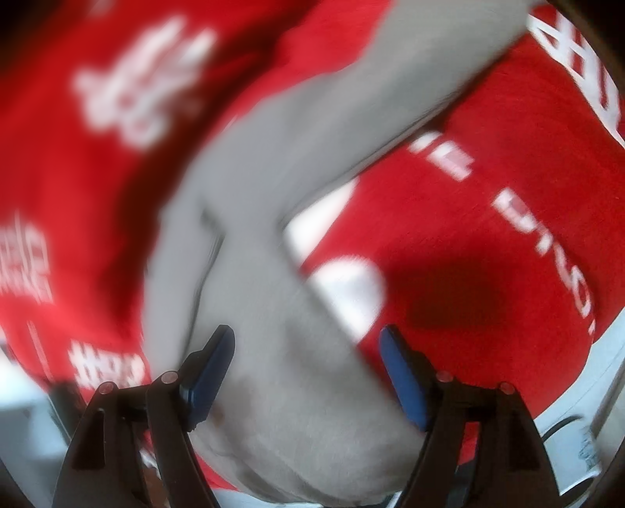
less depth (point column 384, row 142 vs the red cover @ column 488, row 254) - The red cover @ column 488, row 254.
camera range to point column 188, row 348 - 274 mm.
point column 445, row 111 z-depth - 124 mm.
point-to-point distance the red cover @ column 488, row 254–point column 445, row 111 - 104 mm.
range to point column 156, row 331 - 360 mm.
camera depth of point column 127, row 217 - 304 mm.
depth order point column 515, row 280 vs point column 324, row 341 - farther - Point column 324, row 341.
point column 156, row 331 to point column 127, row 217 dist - 206 mm.
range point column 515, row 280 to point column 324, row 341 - 128 mm.
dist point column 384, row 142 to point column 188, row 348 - 315 mm.
